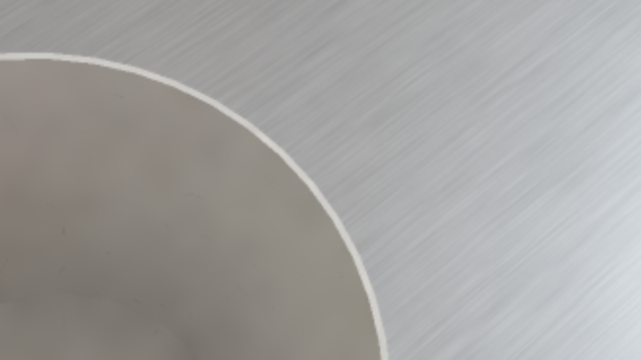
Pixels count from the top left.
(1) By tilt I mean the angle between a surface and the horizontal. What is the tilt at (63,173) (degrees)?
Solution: about 79 deg
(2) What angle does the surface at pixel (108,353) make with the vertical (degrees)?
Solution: about 90 deg
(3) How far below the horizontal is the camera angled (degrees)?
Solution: about 65 deg
